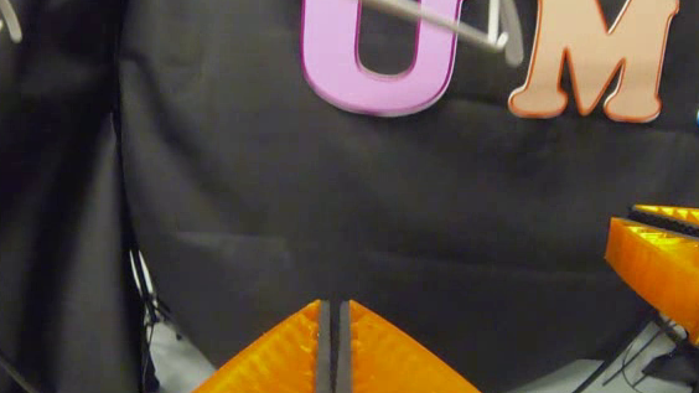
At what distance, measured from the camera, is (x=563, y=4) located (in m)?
0.458

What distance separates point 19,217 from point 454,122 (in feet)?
2.392

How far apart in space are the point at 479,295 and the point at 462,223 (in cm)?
20.4

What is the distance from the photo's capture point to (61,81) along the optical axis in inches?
19.25

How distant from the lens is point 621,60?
491mm

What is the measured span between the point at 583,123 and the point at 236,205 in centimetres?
64.1

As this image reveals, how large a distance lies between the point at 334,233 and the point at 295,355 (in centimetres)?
61.0

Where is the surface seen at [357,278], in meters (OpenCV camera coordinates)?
(0.016, 0.185, 0.768)

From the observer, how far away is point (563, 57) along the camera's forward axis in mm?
506

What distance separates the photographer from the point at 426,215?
2.263 ft

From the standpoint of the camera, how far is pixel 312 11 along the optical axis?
56.0 centimetres

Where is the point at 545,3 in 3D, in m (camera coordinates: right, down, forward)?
(0.294, -0.305, 0.462)

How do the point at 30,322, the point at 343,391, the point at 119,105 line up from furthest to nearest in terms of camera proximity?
the point at 119,105 > the point at 30,322 > the point at 343,391

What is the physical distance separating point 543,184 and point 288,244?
48.2 centimetres

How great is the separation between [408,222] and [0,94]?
70.1 cm

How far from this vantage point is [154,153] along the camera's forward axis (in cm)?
68.0

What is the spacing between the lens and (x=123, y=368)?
2.303 feet

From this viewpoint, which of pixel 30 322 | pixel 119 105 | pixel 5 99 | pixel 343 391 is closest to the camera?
pixel 343 391

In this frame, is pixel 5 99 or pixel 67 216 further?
pixel 67 216

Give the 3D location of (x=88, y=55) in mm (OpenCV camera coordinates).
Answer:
(-449, -253, 529)

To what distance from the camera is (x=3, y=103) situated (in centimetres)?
38.6

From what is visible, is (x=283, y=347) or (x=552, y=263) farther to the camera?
(x=552, y=263)

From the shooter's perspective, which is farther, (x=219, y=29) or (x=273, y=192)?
(x=273, y=192)
